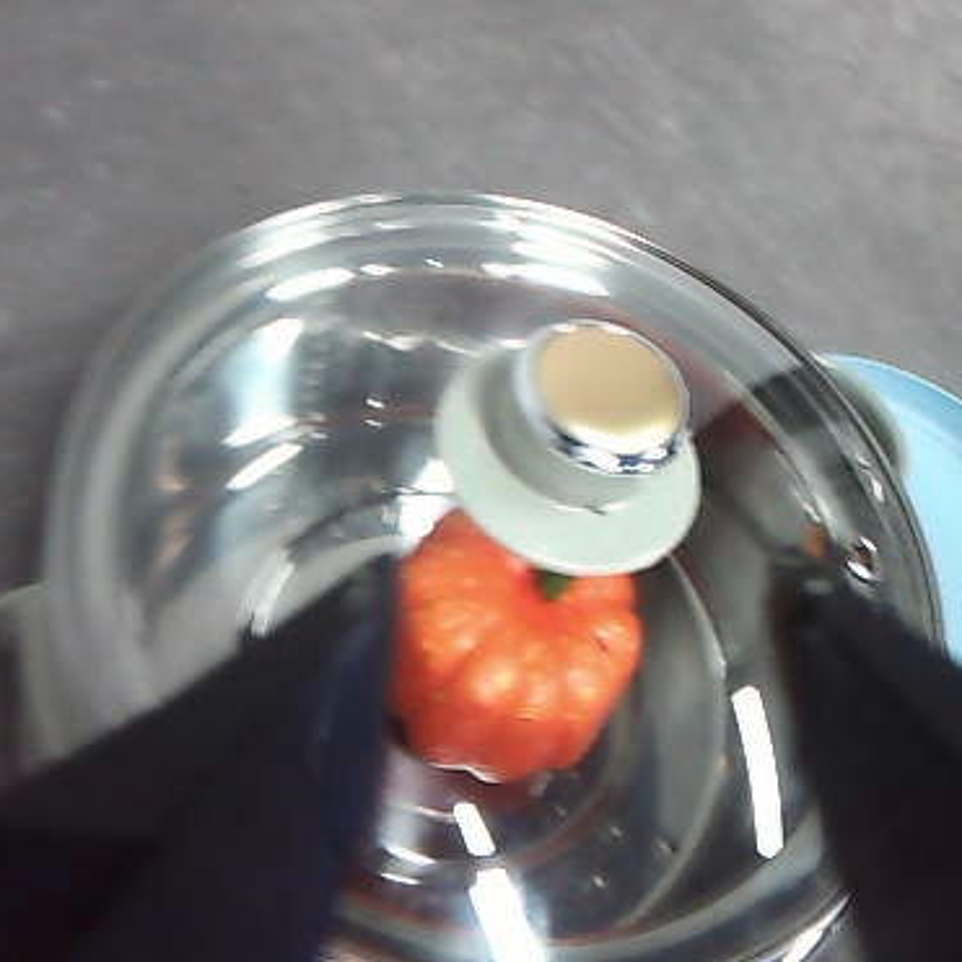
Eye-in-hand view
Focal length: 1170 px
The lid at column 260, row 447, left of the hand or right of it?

From what I can see, left.

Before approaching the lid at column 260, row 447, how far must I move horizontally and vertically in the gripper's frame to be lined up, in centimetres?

Shift 9.9 cm left and 8.1 cm down.

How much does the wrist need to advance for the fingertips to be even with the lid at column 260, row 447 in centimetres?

21.1 cm from the fingertips.

